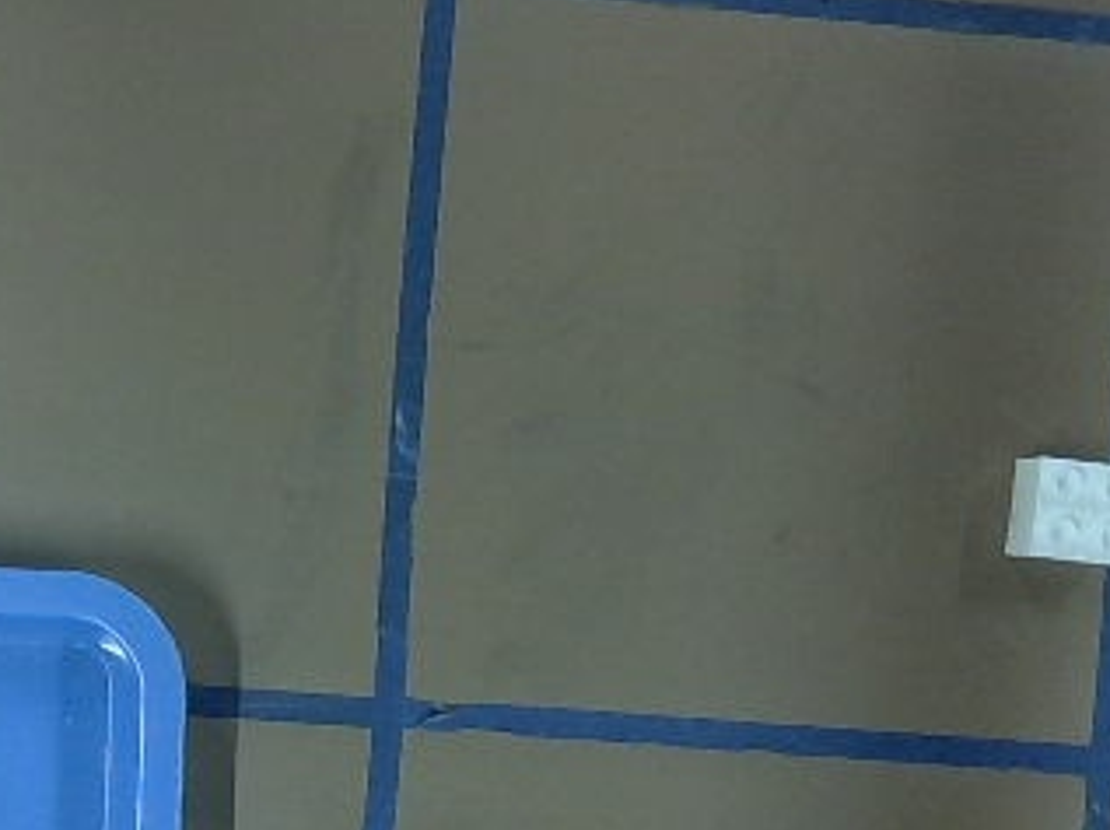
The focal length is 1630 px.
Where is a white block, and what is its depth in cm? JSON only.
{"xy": [1069, 506], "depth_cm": 52.4}
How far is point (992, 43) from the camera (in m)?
0.53
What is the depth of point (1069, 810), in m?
0.54
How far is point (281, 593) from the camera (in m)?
0.52
